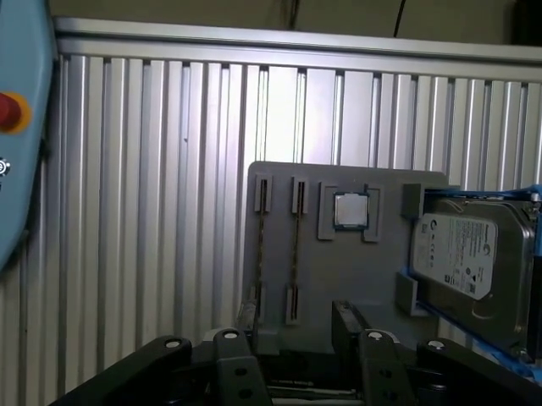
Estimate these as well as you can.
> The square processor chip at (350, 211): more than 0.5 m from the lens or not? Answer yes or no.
No.
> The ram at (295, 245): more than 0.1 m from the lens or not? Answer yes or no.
Yes.
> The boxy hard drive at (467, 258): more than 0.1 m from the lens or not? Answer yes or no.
Yes.
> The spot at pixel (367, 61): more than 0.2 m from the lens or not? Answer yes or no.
Yes.
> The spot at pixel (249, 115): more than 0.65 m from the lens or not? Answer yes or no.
No.
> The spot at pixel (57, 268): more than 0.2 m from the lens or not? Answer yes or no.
Yes.
